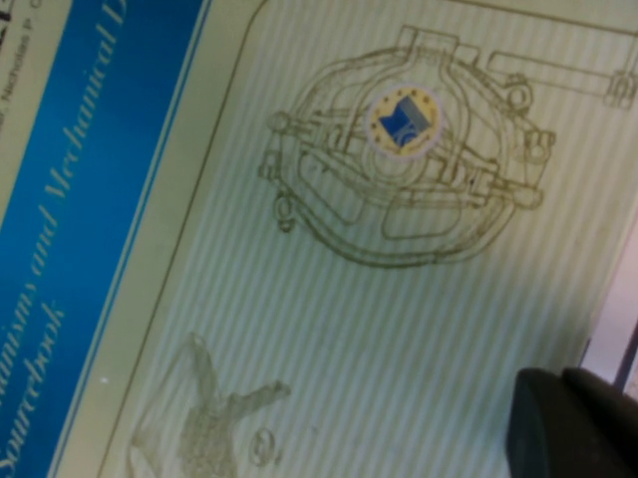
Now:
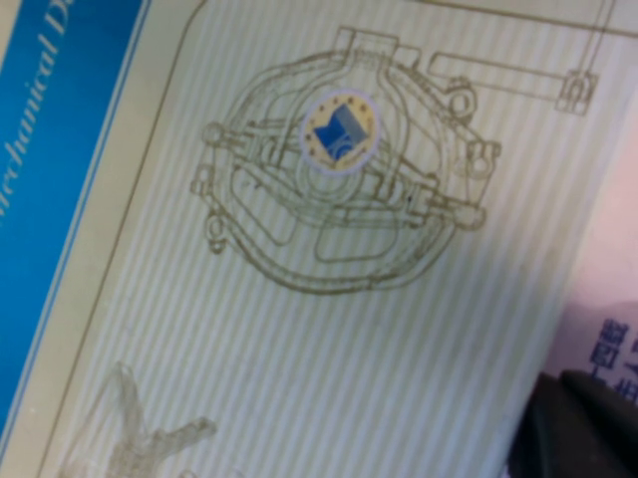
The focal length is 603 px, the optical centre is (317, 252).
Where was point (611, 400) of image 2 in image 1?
on the gripper
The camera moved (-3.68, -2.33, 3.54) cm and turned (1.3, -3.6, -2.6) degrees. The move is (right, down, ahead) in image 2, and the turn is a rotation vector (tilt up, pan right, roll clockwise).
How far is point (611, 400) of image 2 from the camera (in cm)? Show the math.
In image 1: it moves with the camera, so can't triangulate
Estimated depth ≈ 9.9 cm
